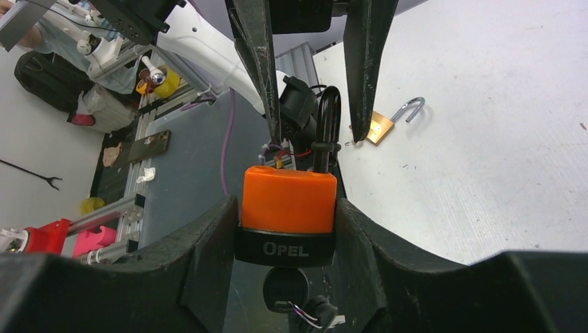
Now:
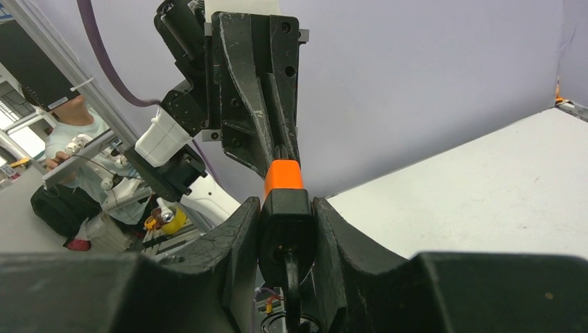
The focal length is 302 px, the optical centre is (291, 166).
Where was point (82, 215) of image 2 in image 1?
[76, 89]
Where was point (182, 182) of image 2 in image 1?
[154, 15]
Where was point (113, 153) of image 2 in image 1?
[72, 2]
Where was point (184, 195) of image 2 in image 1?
[160, 34]
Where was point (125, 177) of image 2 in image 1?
[103, 39]
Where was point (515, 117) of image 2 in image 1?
out of view
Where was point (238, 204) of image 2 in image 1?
[232, 44]
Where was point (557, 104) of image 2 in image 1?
out of view
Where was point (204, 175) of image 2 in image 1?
[182, 3]
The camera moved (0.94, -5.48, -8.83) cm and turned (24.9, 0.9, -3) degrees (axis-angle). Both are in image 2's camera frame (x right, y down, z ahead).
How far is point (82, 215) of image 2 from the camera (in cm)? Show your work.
In image 1: (76, 89)
Lens distortion: small
With the camera's turn undone = (76, 89) rotated by (-24.9, -0.9, 3) degrees = (74, 211)
Shift in x = 74 - 82 = -8 px, too small to triangulate
Depth by eye ≈ 220.4 cm
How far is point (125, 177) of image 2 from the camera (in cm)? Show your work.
In image 1: (103, 39)
Lens distortion: small
With the camera's turn undone = (103, 39) rotated by (-24.9, -0.9, 3) degrees = (116, 168)
Shift in x = 116 - 125 = -9 px, too small to triangulate
Depth by eye ≈ 136.4 cm
